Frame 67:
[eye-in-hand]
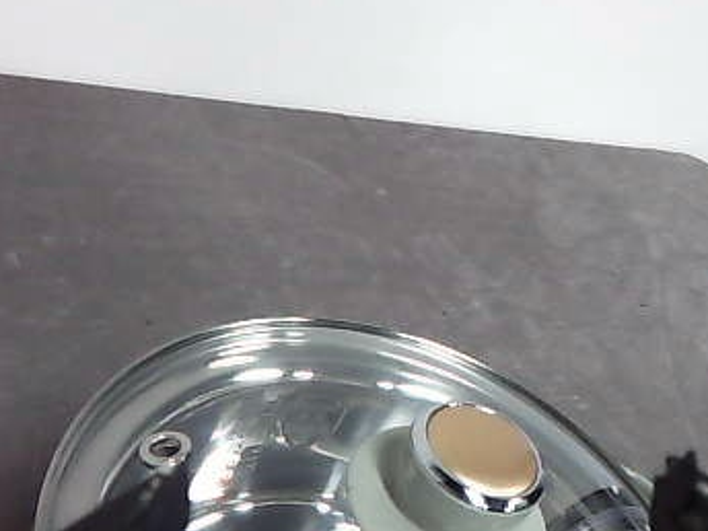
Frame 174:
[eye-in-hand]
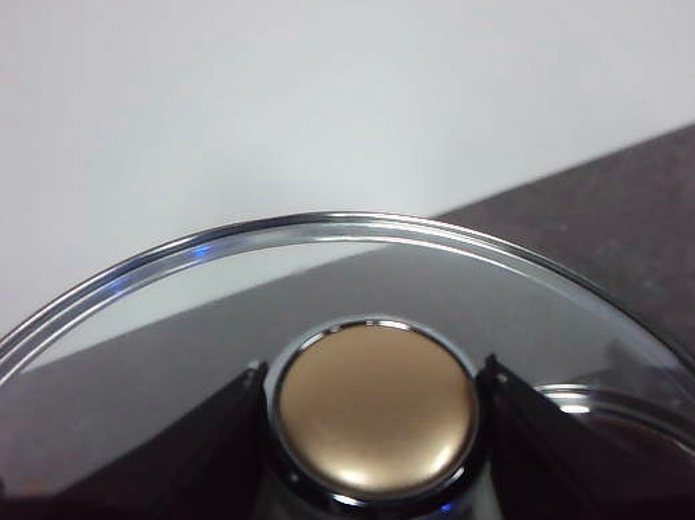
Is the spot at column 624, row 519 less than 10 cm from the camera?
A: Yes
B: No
A
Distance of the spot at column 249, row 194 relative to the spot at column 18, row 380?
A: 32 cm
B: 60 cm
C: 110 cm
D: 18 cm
B
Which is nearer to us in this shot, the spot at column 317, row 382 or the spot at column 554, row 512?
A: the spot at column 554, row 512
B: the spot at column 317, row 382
A
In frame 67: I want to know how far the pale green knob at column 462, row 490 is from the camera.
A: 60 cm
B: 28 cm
B
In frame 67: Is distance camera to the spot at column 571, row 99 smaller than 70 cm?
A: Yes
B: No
B
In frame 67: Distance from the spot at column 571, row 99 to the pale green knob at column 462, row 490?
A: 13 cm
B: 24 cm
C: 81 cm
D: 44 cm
C
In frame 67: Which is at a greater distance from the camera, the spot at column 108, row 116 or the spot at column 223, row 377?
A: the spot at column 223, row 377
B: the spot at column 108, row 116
B
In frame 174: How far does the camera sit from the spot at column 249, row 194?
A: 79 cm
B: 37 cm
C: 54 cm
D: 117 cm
A
